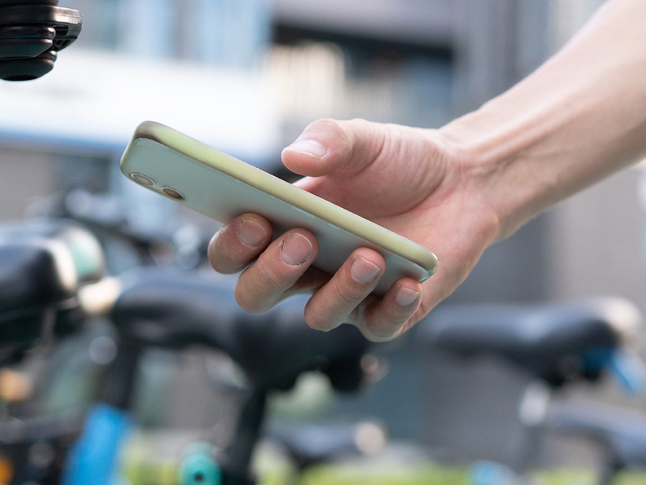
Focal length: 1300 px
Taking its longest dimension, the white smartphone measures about 144 millimeters.
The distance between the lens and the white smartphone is 567 millimeters.
